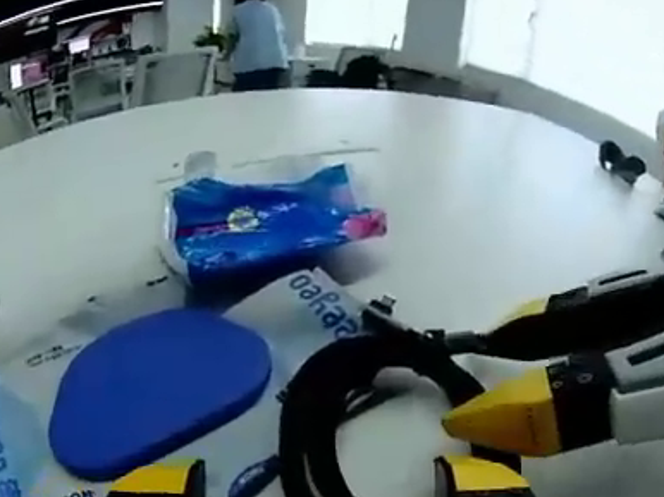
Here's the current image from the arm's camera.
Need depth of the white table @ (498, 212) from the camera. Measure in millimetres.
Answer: 360
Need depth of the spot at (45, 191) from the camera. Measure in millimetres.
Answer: 343
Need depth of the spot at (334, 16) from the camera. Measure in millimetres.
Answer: 3556
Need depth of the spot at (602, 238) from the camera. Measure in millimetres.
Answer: 361
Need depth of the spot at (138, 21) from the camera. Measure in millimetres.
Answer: 4342
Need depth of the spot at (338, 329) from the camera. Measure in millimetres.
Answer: 174
